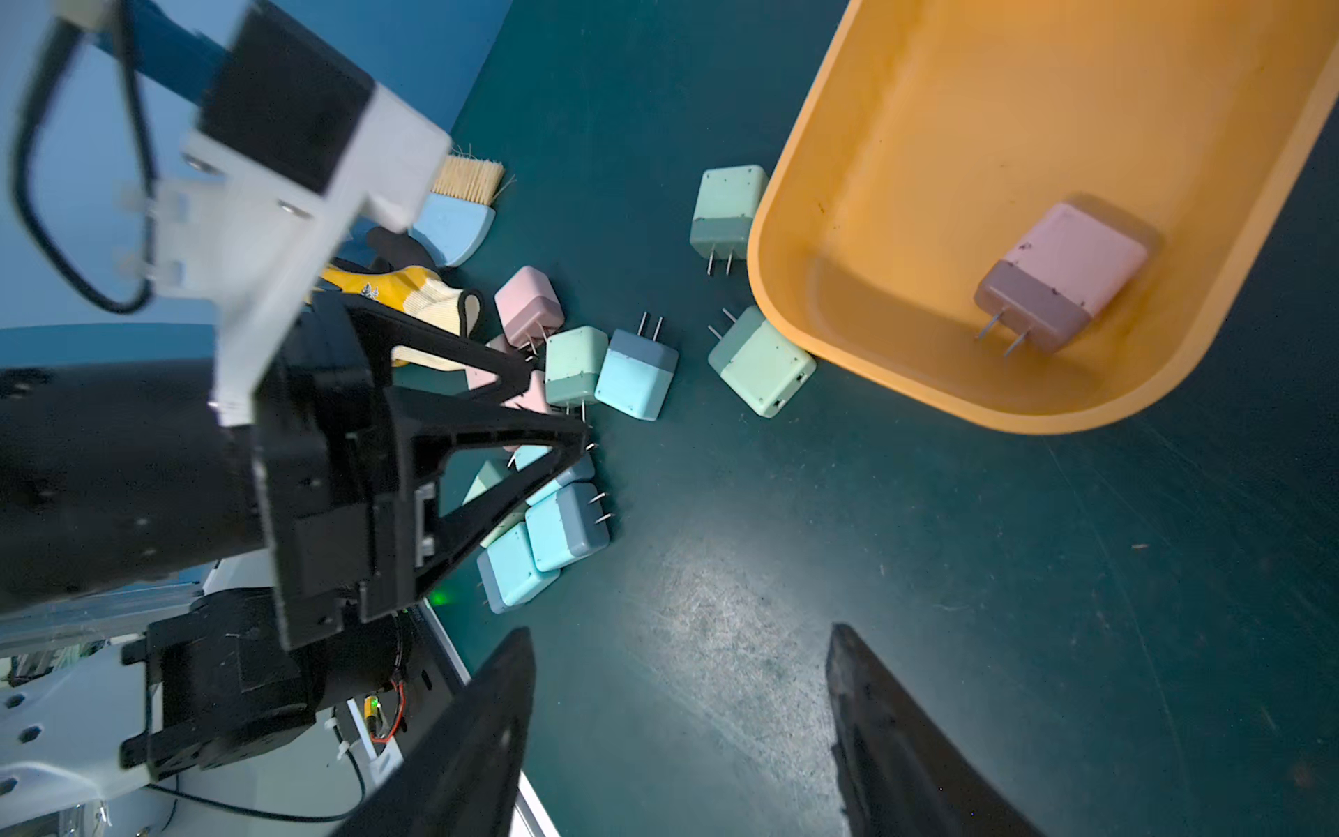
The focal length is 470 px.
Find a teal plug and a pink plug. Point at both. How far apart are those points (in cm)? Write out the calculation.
Teal plug: at (764, 367), depth ≈ 25.6 cm
Pink plug: at (527, 300), depth ≈ 35.0 cm
Difference across the image ≈ 16.6 cm
Depth difference = 35.0 - 25.6 = 9.4 cm
Distance = √(difference across the image² + depth difference²) = √(16.6² + 9.4²) = 19.1 cm
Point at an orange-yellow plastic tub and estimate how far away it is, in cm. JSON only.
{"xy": [978, 111], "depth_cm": 24.7}
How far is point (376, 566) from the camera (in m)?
0.131
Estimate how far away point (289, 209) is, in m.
0.109
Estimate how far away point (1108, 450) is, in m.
0.203
